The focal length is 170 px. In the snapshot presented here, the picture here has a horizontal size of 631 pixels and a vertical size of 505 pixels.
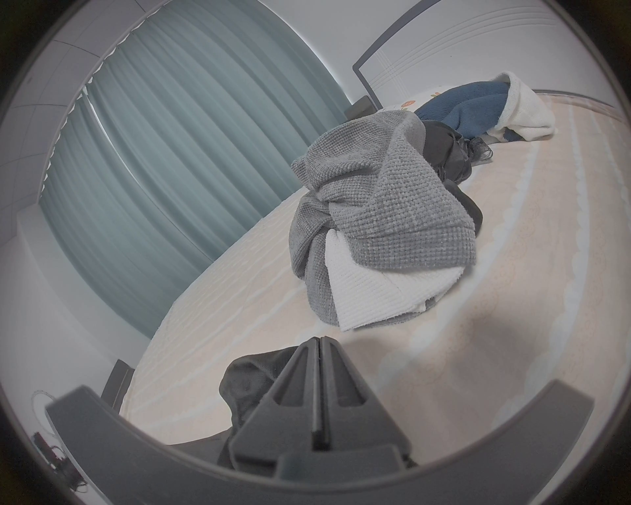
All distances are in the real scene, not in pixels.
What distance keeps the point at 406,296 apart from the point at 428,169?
0.262 feet

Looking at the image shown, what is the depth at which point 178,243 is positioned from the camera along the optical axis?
1.196m

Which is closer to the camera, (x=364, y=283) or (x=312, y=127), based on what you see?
(x=364, y=283)

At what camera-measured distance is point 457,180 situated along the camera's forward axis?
0.569 ft

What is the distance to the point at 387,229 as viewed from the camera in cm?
8.8

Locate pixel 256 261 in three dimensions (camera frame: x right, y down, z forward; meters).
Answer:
(-0.154, 0.023, 0.433)

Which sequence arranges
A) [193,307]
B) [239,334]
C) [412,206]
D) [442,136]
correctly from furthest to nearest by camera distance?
[193,307], [239,334], [442,136], [412,206]

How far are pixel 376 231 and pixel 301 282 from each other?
6.24 inches

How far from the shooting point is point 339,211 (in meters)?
0.118

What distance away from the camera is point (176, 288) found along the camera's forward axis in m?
1.342

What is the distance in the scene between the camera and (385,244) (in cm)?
9.2

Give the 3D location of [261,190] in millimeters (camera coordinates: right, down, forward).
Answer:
(-401, -469, 1204)

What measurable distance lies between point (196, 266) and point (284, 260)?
4.596 ft

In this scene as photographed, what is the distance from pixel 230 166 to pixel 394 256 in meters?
1.345

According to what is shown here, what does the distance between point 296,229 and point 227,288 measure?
12.96 inches

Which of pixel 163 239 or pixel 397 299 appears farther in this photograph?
pixel 163 239

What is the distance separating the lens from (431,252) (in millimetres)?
82

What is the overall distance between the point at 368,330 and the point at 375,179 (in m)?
0.116

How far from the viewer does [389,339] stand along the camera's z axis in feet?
0.362

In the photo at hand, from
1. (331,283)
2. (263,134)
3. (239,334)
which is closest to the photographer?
(331,283)

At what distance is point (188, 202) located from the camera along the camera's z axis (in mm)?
1101

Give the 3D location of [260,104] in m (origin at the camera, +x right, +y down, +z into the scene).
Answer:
(-0.390, -1.052, 0.942)

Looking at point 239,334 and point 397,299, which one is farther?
point 239,334
